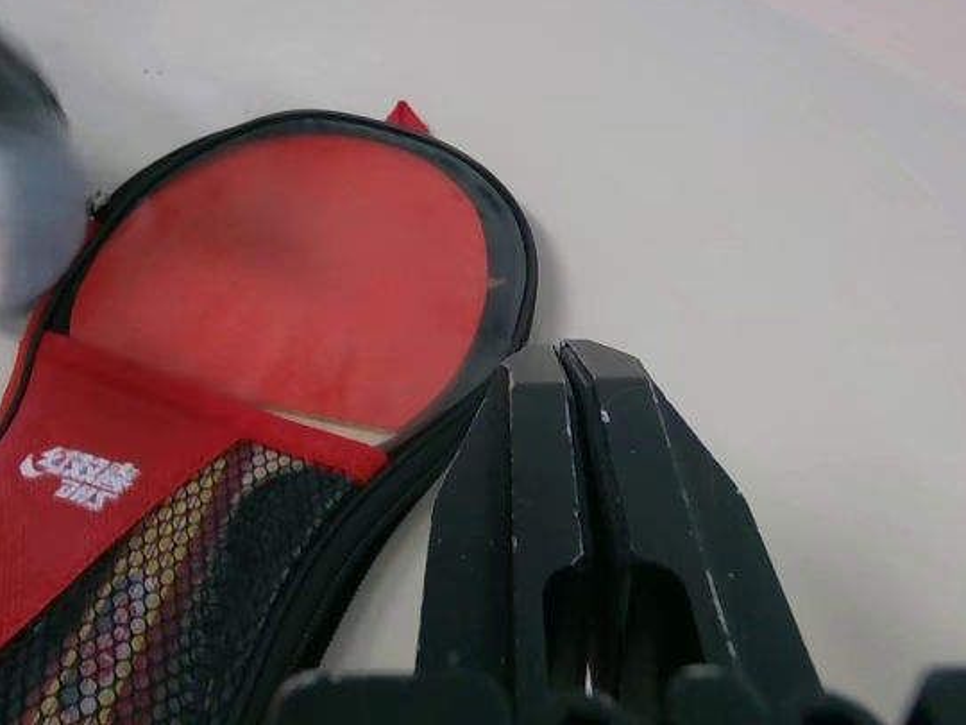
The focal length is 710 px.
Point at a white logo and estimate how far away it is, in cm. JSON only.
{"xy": [93, 482], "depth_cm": 20.3}
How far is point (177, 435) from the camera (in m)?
0.216
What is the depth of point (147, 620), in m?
0.182
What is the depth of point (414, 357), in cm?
24.9
